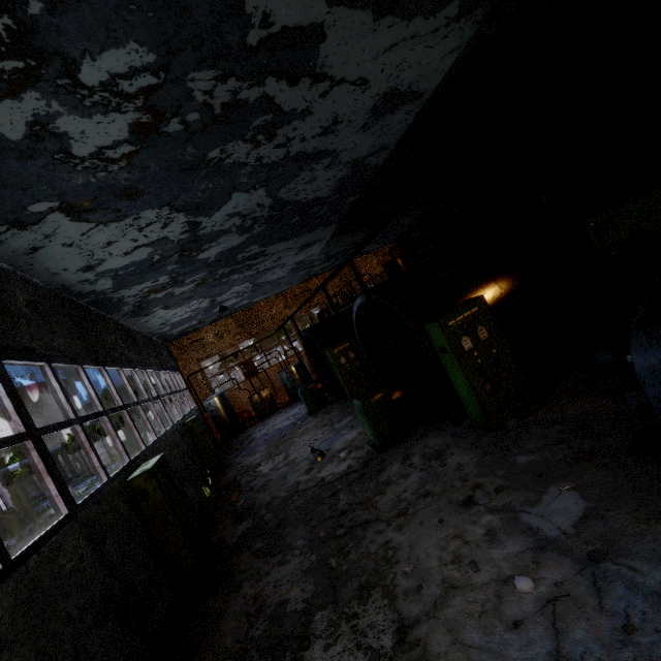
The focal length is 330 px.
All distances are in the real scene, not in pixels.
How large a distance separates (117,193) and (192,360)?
1665 cm

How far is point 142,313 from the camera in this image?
1230 centimetres

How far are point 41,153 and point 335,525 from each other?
7.19 m

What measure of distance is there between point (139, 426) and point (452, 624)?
49.6 metres

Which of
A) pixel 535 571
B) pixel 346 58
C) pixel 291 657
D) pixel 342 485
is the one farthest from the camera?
pixel 342 485

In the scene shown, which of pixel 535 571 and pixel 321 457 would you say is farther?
pixel 321 457

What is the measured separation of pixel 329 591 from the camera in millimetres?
4652

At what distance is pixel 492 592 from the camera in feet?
11.6

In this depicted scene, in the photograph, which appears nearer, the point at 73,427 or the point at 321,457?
the point at 73,427

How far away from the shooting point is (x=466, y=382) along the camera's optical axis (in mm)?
6543

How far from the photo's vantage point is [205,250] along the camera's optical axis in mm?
9555

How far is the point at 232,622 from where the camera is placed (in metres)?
5.00

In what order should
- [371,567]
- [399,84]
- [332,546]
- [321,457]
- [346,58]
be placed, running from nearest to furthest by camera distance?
[371,567] < [346,58] < [332,546] < [399,84] < [321,457]

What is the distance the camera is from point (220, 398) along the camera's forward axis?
19.7 m

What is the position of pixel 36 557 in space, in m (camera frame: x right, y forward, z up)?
(-3.05, 3.43, -2.36)

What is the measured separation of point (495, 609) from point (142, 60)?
696 cm

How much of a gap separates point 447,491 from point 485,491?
2.13ft

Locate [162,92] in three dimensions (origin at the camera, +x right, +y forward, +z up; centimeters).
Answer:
(-212, 417, 300)

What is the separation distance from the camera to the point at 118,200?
225 inches

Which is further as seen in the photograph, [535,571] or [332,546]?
[332,546]

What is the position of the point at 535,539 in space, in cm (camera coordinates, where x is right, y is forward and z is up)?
(241, 388, -245)

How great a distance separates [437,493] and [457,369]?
2342 millimetres

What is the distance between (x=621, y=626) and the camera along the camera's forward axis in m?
2.75
